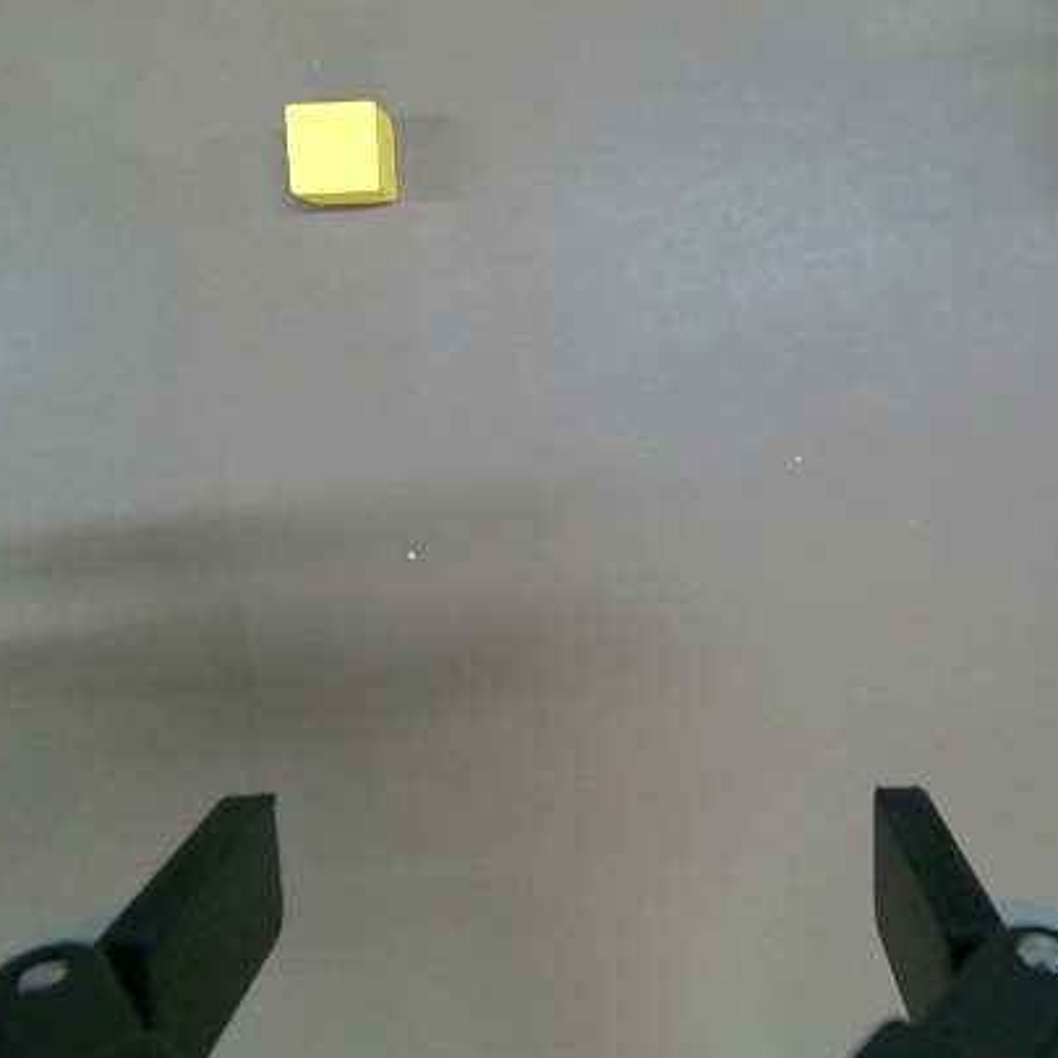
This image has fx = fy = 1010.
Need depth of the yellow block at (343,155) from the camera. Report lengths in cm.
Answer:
55.0 cm
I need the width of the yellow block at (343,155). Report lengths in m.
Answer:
0.059 m
